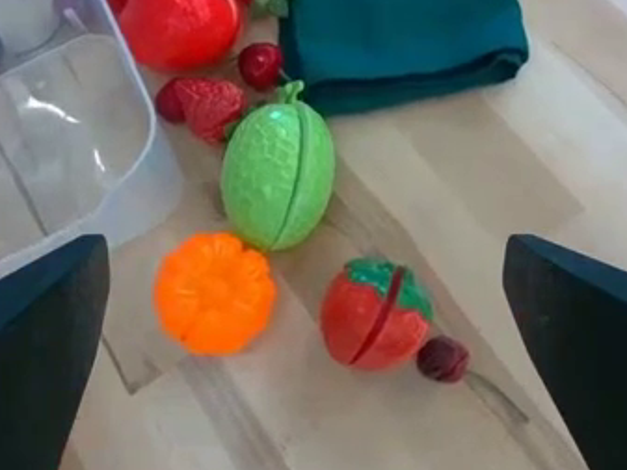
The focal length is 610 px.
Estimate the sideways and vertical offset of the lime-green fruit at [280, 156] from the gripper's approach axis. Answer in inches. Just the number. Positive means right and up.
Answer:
(-0.2, -1.3)
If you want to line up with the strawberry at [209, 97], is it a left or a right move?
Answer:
left
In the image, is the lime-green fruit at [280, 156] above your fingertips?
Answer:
Yes
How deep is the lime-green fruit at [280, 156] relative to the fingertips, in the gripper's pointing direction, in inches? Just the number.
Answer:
5.8
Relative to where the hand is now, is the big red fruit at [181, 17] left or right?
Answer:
left
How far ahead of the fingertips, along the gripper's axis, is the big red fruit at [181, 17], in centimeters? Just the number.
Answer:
19.8
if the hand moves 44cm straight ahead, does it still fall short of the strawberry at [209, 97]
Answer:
No
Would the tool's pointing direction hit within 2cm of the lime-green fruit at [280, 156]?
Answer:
No
